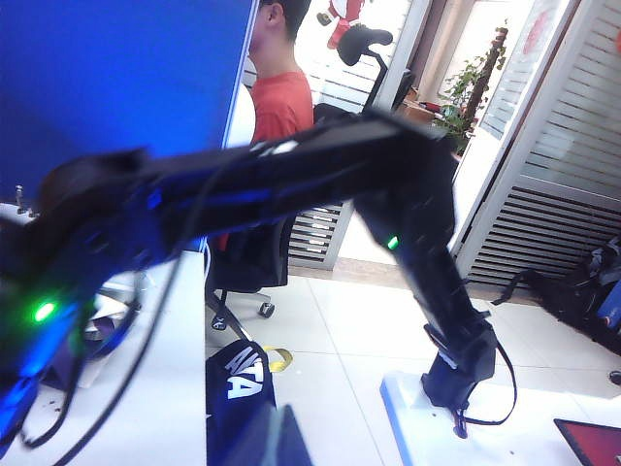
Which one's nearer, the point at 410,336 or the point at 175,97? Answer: the point at 175,97
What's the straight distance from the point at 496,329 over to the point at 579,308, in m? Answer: 0.82 meters
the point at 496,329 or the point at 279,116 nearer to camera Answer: the point at 279,116
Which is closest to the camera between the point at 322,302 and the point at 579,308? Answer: the point at 322,302
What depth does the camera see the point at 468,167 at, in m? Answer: 3.04 meters
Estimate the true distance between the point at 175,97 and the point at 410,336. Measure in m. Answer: 1.81 meters
